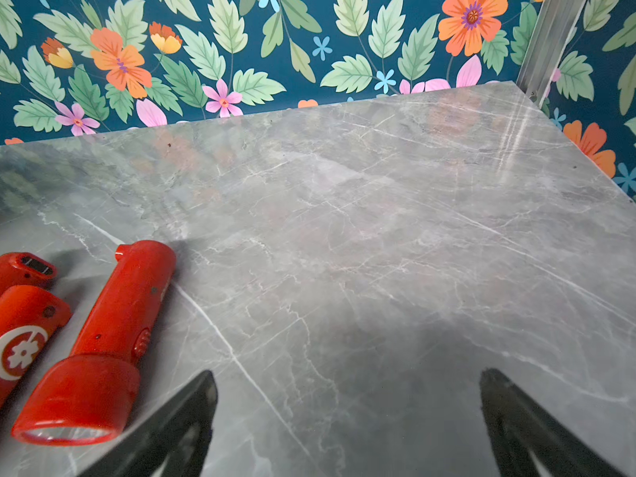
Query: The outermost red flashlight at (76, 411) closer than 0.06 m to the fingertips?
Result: Nope.
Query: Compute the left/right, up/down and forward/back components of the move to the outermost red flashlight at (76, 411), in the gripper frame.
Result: Left by 0.138 m, down by 0.051 m, forward by 0.021 m.
